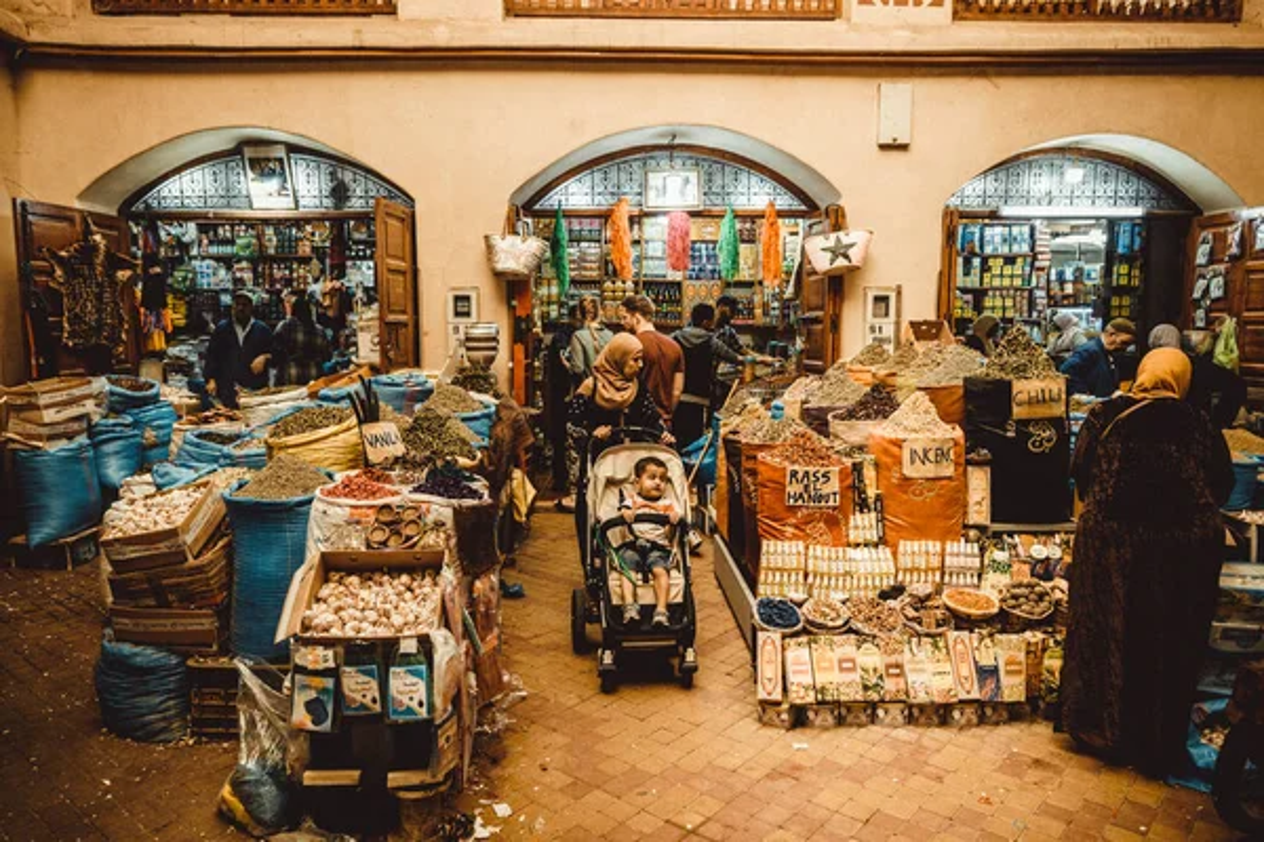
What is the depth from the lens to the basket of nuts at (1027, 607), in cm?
443.0
